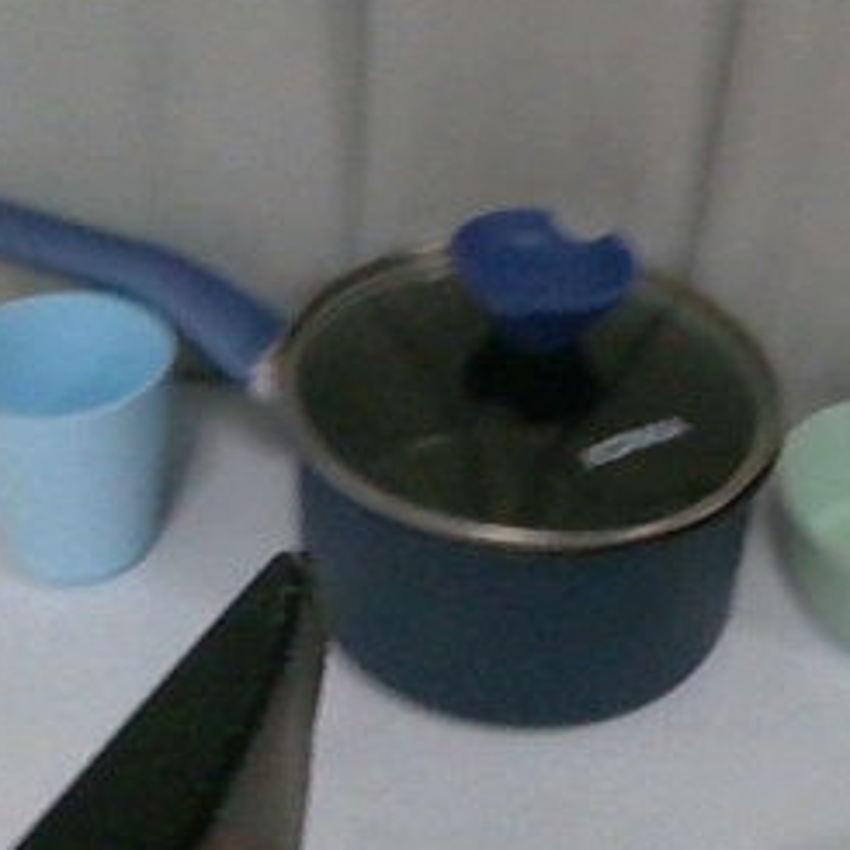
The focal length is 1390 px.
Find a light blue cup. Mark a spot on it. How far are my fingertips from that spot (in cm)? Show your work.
Where the fingertips would meet: at (600, 565), depth ~ 10.2 cm
Light blue cup: at (57, 376), depth ~ 50.2 cm
Forward = object depth - fingertip depth = 50.2 - 10.2 = 40.0 cm
Right of the fingertips ~ -16.2 cm
Down from the fingertips ~ 1.6 cm
Straight-line distance = sqrt(forward**2 + right**2 + down**2) = sqrt(40.0**2 + (-16.2)**2 + 1.6**2) = 43.2 cm
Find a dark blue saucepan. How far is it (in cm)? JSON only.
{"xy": [522, 390], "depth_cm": 45.1}
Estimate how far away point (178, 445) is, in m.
0.566
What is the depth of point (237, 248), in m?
0.537
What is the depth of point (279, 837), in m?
0.091
